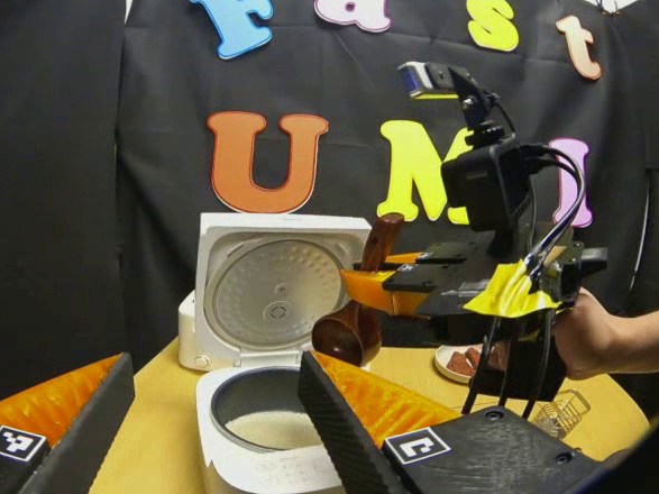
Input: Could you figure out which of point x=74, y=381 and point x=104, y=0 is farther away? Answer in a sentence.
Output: Point x=104, y=0 is further.
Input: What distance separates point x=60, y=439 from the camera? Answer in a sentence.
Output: I'd estimate 0.065 meters.
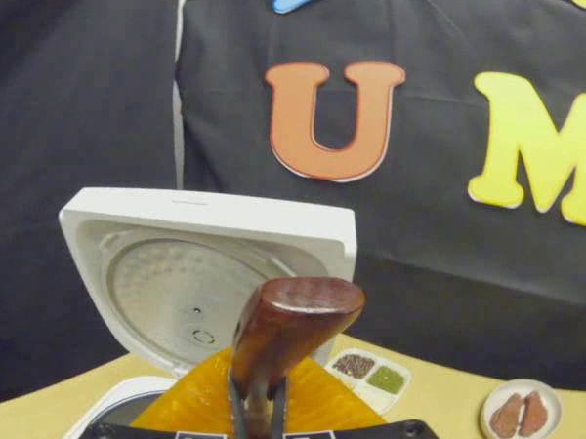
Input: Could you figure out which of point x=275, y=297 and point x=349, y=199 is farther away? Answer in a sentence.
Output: Point x=349, y=199 is further.
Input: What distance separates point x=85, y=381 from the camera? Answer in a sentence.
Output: I'd estimate 0.366 meters.
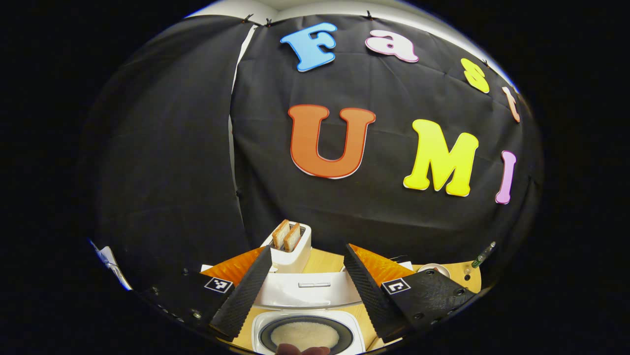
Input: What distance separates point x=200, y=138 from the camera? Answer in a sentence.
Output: I'd estimate 0.461 meters.
